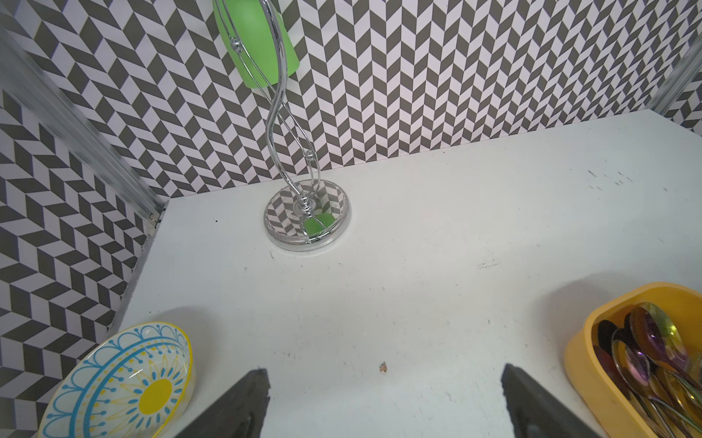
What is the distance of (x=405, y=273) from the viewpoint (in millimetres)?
367

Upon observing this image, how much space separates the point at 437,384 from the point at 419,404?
28 mm

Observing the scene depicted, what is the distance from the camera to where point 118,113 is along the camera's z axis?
37.8cm

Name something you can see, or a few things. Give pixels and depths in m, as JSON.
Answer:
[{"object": "yellow-and-blue patterned bowl", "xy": [118, 382], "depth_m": 0.269}]

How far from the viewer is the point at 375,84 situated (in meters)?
0.434

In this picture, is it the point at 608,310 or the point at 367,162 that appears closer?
the point at 608,310

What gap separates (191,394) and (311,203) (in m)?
0.284

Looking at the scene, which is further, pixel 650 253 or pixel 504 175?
pixel 504 175

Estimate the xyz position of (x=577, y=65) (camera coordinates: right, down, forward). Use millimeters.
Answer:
(413, -326, 501)

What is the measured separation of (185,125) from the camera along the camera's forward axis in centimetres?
41.0

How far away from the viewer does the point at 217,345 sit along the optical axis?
12.45 inches

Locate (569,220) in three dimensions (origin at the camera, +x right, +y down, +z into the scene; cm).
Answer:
(32.9, -2.5, 41.4)

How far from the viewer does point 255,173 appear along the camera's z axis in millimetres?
502

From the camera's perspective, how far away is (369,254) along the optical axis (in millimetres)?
392

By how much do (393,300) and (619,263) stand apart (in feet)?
1.101

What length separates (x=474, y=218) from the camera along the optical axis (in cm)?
42.6

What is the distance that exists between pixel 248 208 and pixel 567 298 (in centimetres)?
53.4

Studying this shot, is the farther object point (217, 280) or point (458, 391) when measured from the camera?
point (217, 280)
